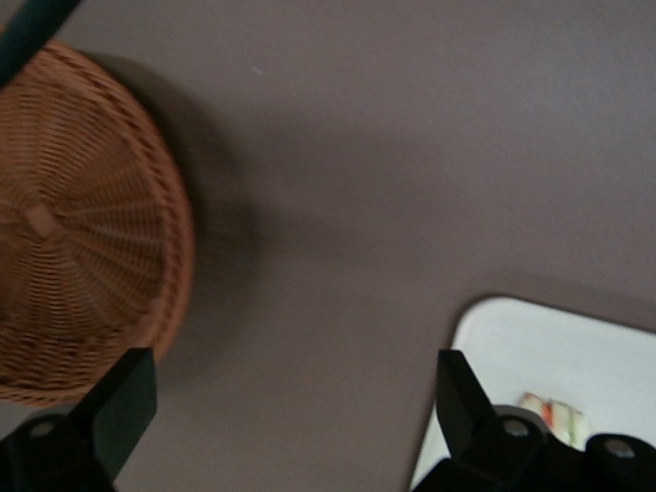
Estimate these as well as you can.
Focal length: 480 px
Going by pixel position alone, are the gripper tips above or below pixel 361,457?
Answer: above
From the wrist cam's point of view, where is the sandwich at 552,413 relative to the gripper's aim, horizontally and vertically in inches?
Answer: 7.0 inches to the right, 5.5 inches down
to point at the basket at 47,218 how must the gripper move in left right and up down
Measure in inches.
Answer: 8.7 inches to the left, 0.0 inches up
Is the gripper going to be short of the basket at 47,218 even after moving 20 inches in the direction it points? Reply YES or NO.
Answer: NO
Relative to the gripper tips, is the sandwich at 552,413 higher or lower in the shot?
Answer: lower
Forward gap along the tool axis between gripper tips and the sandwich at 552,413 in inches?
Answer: 6.9 inches
